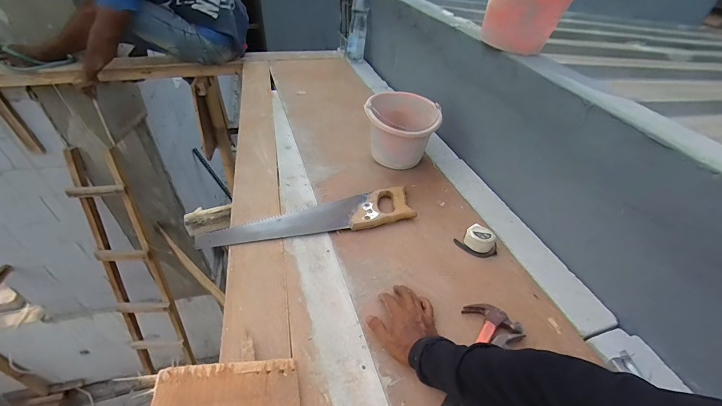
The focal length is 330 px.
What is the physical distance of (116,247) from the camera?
2.303 meters

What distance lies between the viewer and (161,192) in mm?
2288

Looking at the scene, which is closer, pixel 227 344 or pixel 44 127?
pixel 227 344

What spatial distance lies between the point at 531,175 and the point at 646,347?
406 millimetres

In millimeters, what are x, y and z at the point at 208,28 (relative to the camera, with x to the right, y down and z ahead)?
(-689, -792, 1482)

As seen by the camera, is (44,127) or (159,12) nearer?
(159,12)

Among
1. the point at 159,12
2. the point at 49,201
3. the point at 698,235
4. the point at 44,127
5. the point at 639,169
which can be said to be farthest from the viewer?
the point at 49,201

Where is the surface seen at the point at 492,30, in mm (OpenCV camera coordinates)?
(358, -469, 887)

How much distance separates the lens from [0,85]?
158.0 centimetres

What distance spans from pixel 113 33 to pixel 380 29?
115.1cm

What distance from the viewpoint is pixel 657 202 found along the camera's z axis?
0.558 meters

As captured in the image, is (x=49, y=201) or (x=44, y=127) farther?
(x=49, y=201)

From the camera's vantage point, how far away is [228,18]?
1.514 meters

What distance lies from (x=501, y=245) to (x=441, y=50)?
676 mm

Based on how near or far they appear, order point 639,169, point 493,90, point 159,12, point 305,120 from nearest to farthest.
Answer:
point 639,169
point 493,90
point 305,120
point 159,12

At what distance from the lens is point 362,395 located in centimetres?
53.5

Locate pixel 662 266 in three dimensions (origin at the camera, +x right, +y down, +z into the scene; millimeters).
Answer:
(520, 110, 565)

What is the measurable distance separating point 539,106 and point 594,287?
1.365 ft

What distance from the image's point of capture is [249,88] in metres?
1.437

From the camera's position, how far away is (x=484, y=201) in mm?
923

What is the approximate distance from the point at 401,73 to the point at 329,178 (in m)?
0.721

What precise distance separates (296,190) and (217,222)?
0.253m

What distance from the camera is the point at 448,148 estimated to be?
113.1cm
